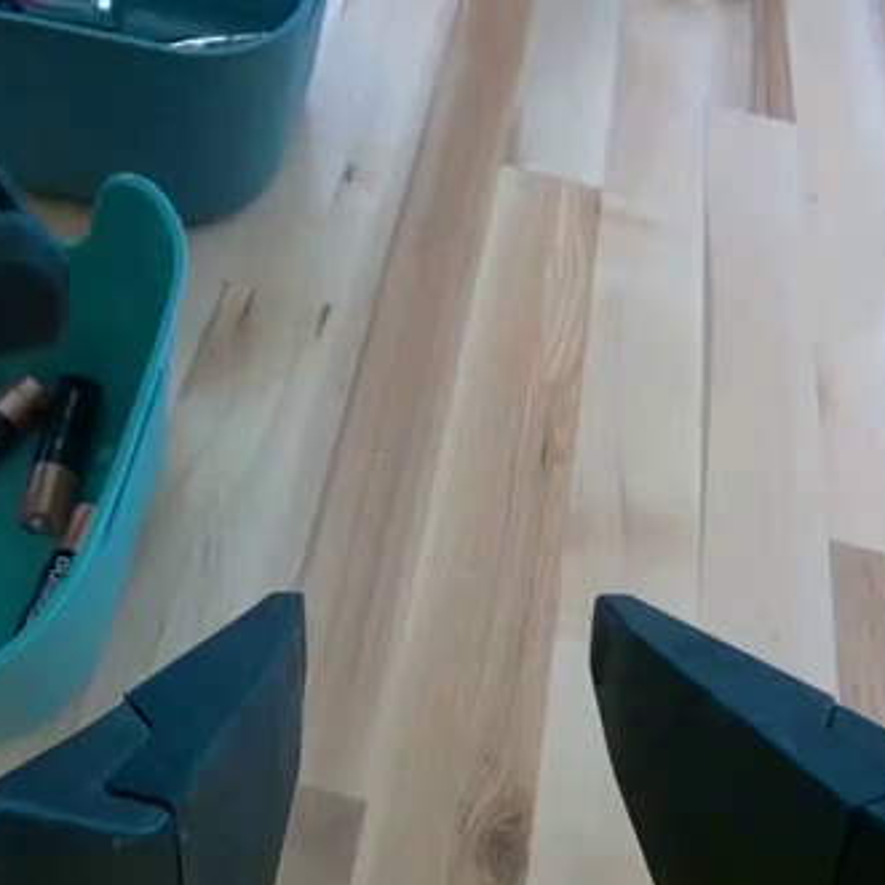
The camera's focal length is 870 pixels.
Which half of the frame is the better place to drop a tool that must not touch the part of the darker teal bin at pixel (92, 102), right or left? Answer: right
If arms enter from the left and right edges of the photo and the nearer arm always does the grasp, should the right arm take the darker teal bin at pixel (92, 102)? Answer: no
